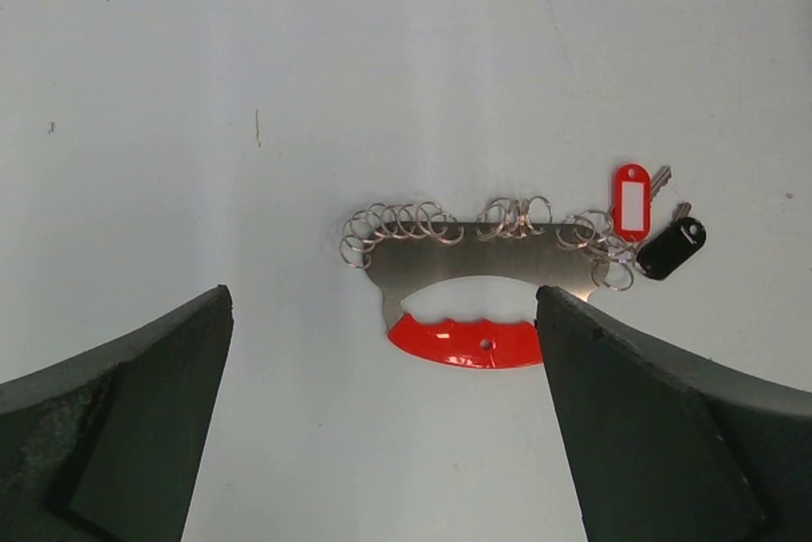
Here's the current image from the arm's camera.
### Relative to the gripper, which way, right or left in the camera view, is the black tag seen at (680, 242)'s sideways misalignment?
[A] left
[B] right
B

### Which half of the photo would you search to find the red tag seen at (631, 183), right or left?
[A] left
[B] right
B

